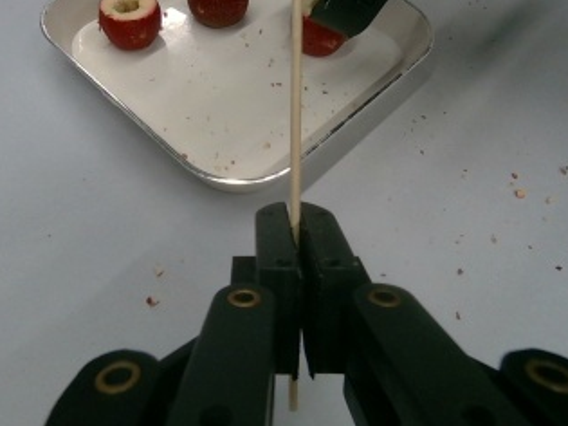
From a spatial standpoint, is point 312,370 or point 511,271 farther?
point 511,271

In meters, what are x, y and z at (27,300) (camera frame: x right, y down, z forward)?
(-0.090, 0.031, 0.129)

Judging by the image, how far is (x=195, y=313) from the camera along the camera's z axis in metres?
0.135

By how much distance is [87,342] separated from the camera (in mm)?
125

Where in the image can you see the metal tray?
(246, 174)

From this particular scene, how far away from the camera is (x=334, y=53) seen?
206 millimetres

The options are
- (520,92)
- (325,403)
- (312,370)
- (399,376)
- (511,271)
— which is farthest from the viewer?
(520,92)

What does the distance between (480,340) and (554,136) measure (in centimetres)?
11.5

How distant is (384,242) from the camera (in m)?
0.159

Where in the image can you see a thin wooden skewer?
(296,112)

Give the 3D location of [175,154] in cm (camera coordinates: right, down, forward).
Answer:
(-4.1, -2.2, 14.4)

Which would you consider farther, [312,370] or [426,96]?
[426,96]

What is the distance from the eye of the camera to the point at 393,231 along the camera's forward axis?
16.2 centimetres

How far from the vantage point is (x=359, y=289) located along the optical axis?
7.3cm

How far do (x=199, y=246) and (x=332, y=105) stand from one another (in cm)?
9.3

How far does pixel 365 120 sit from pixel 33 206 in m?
0.150

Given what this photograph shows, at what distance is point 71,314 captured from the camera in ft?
0.422

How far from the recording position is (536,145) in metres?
0.195

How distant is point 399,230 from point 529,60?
14.1cm
